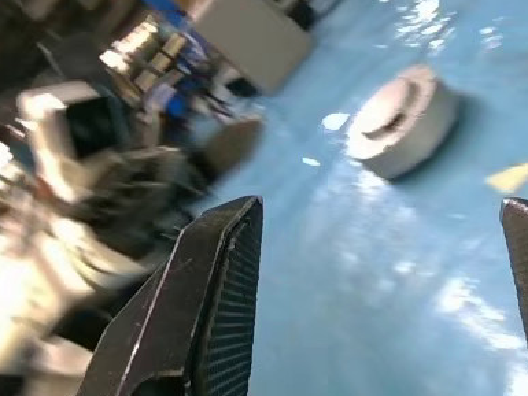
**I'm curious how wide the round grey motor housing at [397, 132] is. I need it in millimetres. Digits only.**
81

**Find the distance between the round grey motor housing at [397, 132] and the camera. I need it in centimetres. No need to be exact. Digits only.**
39

